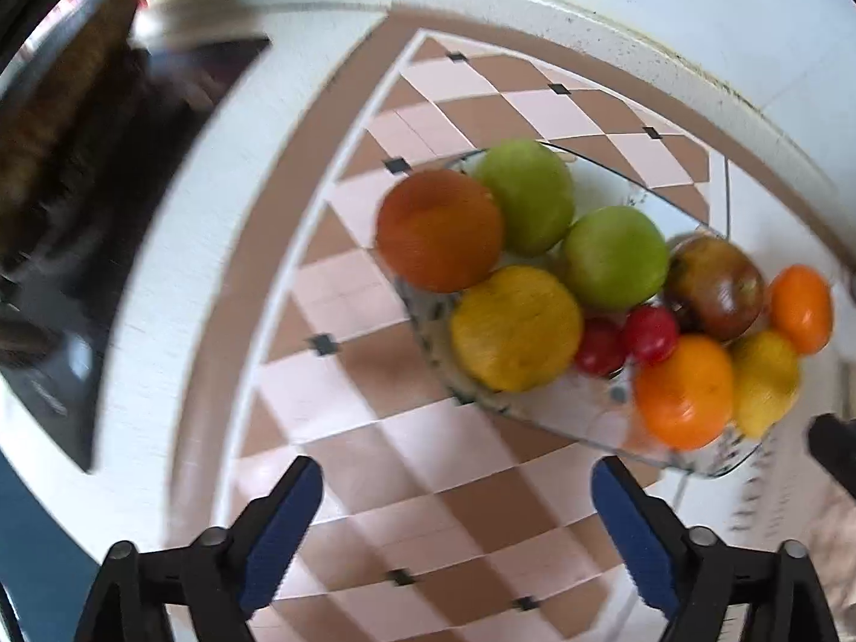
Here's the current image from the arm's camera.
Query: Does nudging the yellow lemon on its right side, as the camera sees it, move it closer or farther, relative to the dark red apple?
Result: farther
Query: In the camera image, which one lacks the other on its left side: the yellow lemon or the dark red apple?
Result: the yellow lemon
